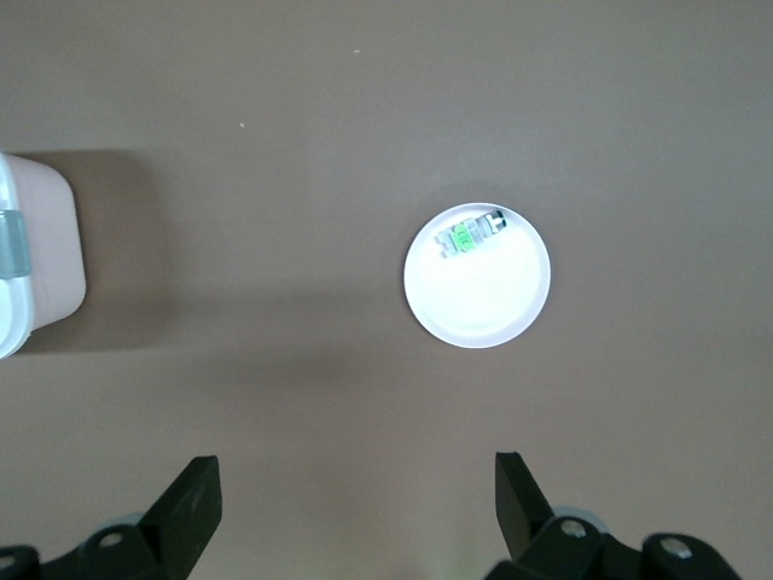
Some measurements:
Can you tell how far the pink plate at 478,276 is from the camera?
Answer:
60.4 centimetres
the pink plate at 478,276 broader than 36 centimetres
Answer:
nope
